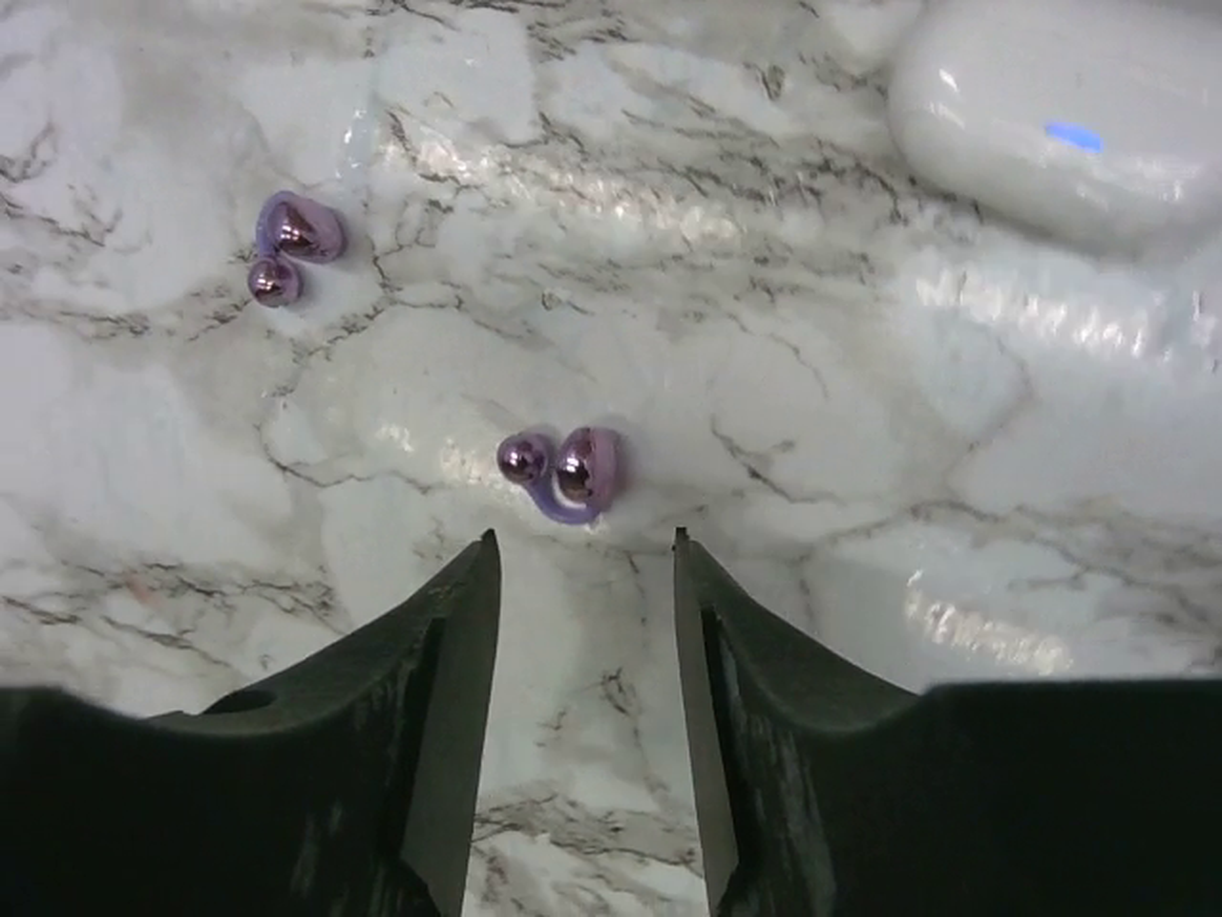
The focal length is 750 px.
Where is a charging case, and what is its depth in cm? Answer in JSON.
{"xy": [1062, 113], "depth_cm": 13.1}
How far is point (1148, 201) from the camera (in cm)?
13.2
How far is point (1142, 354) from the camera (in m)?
0.155
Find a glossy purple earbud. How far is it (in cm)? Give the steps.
Position in the image: (587, 472)
Endpoints: (512, 481), (620, 473)
Size in the image = √((620 - 512)² + (481 - 473)²) = 108 px
Actual size ≈ 2.7 cm
Distance = focal length · actual size / size in the image = 750 · 2.7 / 108 = 18.8 cm
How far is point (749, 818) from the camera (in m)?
0.068
